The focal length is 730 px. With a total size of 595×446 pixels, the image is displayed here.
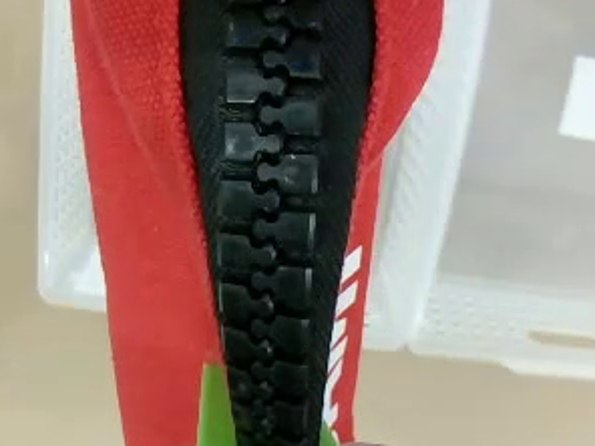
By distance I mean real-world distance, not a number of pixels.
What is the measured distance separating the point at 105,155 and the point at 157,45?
0.127ft

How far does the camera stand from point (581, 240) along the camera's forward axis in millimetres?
462

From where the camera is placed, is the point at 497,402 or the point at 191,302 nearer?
the point at 191,302

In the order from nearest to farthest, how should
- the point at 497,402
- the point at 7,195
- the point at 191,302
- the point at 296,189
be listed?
the point at 296,189, the point at 191,302, the point at 7,195, the point at 497,402

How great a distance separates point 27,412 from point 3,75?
26.1 cm

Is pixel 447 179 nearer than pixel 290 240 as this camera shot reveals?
No

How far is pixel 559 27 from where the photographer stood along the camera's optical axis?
411 millimetres

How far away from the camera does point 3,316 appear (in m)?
0.490

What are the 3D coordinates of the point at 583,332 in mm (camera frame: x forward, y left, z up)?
(440, -184, -71)

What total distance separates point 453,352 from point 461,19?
0.186 meters

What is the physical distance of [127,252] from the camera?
141mm

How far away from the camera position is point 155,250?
5.44 inches

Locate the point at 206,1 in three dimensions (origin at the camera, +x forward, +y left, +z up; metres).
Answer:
(0.094, 0.012, 0.030)

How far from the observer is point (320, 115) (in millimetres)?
92

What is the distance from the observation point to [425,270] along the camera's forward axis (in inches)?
15.36

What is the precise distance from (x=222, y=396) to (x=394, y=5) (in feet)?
0.231

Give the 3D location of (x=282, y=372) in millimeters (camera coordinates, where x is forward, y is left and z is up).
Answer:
(102, 2, -21)

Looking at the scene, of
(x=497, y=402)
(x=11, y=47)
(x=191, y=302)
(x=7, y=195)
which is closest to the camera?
(x=191, y=302)

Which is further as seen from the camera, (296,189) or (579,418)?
(579,418)

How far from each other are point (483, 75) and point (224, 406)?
1.141 ft

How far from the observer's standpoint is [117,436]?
0.529m

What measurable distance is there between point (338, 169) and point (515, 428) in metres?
0.485

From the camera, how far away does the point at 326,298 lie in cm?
9.9
